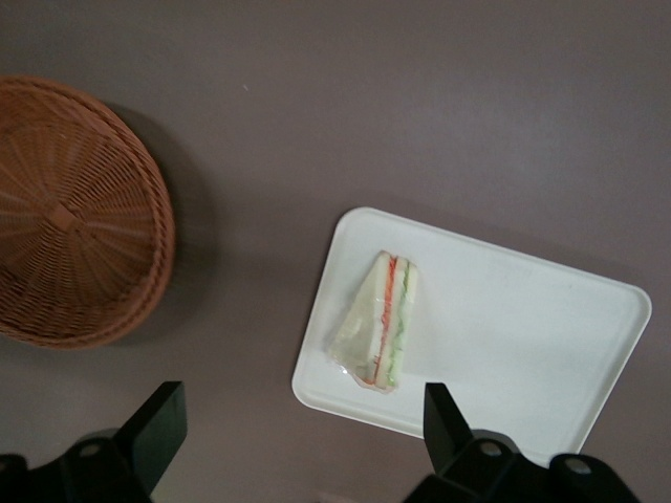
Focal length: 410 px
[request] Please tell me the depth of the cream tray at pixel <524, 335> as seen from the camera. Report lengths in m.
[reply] 0.49 m.
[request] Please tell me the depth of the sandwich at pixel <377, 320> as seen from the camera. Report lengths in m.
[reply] 0.47 m.
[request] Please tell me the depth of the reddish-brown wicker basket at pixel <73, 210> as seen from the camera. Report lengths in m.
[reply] 0.46 m.
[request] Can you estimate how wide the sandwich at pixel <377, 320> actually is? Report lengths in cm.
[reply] Approximately 7 cm.
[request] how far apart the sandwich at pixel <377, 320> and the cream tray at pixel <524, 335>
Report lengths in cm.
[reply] About 18 cm, straight-line.
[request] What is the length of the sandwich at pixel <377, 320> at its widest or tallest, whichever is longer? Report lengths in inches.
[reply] I make the sandwich at pixel <377, 320> about 6 in.
